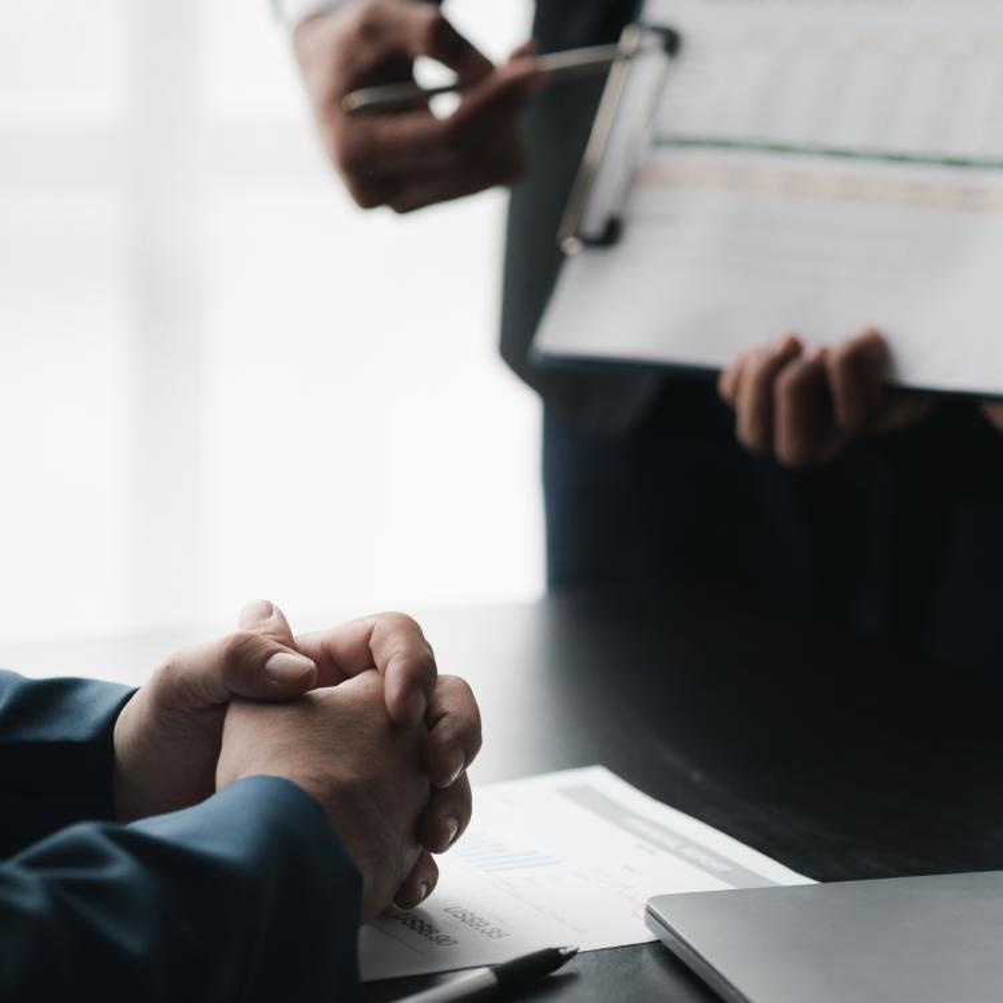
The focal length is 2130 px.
> Camera-to-paper on desk at 556,875 range?
90.4 centimeters
